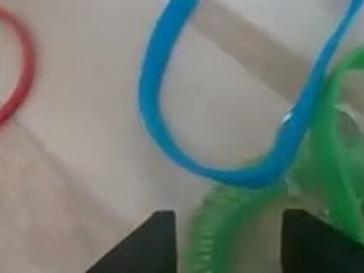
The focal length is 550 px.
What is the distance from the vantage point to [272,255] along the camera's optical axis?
115 millimetres

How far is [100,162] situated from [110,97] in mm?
16

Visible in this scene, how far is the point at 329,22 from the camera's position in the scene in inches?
4.91

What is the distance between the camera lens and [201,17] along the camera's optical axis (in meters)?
0.129

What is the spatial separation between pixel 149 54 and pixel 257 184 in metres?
0.039

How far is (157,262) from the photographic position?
8.0cm

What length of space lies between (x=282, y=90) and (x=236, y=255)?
0.038 metres

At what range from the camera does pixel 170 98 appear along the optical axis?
0.412 ft

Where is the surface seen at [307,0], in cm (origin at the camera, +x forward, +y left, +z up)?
(12.7, -2.9, 3.2)

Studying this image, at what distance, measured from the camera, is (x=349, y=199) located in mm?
112

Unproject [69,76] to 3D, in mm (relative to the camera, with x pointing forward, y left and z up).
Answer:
(130, 27, 14)

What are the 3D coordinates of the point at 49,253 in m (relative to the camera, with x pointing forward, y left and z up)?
(0.121, 0.029, -0.026)

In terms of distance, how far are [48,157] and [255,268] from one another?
0.174 feet

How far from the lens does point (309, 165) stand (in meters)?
0.116

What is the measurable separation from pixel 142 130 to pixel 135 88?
0.034 ft

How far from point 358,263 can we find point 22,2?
10.1cm

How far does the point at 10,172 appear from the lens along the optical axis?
4.98 inches

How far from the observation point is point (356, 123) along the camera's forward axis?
11.9cm
